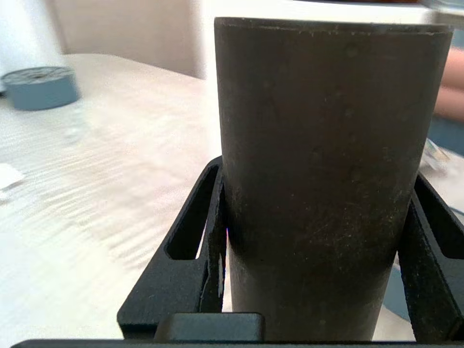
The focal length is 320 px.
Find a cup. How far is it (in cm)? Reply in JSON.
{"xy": [327, 159], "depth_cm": 6.6}
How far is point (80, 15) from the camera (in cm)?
98.2
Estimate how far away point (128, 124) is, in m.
0.64
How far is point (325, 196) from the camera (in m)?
0.07
